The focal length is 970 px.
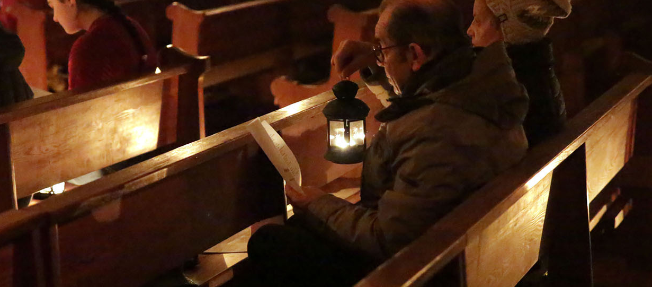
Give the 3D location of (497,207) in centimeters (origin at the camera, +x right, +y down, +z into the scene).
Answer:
(40, 15, 227)

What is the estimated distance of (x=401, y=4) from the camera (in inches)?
96.2

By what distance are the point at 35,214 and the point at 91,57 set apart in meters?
1.84

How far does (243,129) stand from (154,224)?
1.67 feet

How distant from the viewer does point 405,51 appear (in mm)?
2449

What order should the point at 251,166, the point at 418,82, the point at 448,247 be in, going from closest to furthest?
the point at 448,247
the point at 418,82
the point at 251,166

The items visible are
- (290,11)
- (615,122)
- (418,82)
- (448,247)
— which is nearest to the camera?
(448,247)

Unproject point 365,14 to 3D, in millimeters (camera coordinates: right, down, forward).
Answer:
(222, -721, 5410)

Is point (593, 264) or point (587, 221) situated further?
point (593, 264)

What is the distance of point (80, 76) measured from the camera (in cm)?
382

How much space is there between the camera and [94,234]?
235cm

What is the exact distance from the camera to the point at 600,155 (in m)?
3.53

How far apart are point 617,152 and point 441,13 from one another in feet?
5.52

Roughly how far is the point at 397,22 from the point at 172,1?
15.3 feet

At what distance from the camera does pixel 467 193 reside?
2432 millimetres

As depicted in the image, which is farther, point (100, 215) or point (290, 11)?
point (290, 11)

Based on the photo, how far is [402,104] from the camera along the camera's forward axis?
2.42m

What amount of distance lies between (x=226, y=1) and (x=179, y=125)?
12.5ft

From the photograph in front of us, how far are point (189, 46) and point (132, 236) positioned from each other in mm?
3165

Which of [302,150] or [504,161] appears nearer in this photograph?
[504,161]

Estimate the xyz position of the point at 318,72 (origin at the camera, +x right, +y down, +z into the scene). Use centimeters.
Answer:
(-5, -50, 679)

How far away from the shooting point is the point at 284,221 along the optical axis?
117 inches

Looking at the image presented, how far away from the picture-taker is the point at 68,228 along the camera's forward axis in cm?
228
